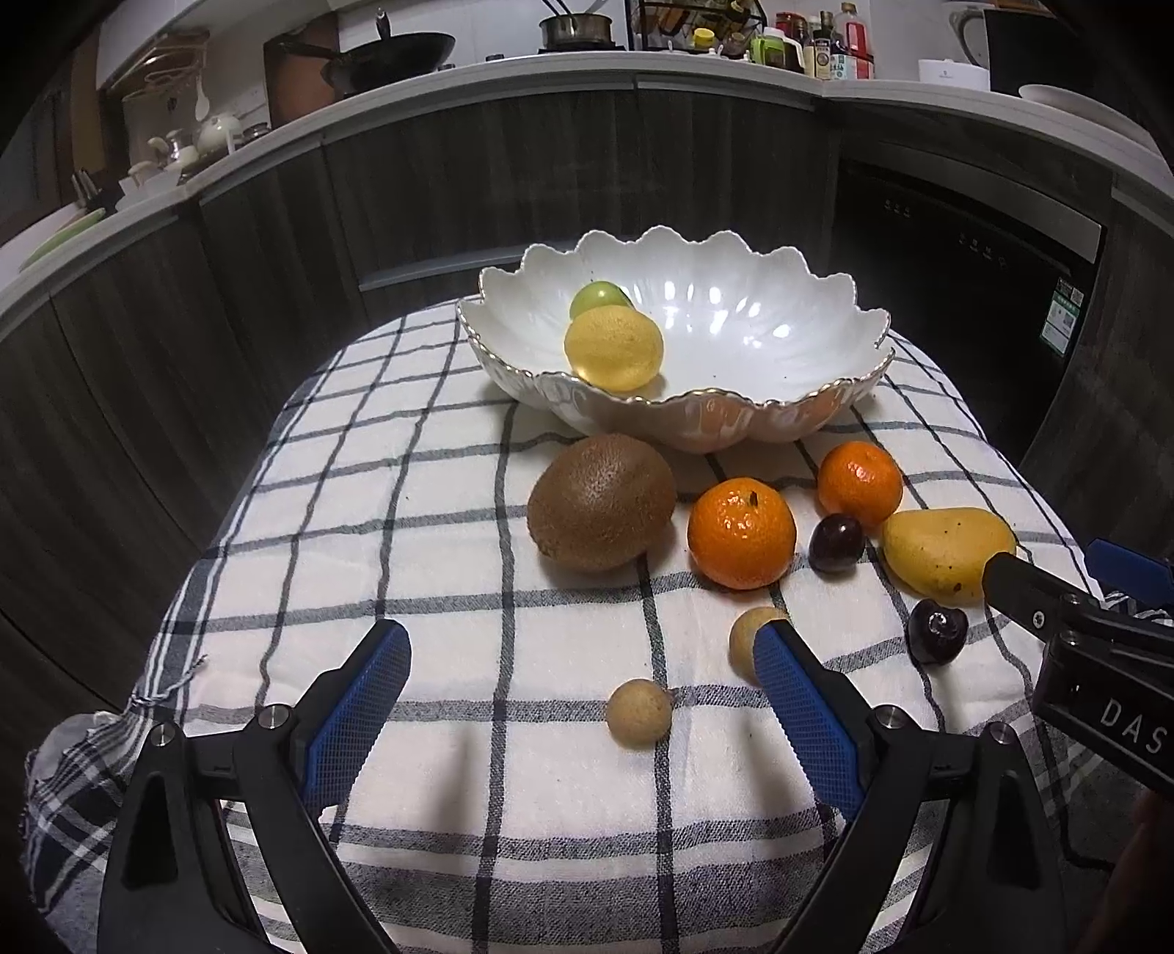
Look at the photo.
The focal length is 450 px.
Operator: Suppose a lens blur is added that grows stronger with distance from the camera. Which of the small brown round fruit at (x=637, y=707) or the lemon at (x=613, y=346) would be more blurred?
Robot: The lemon
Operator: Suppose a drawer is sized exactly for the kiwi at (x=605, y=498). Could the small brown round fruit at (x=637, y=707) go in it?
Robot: Yes
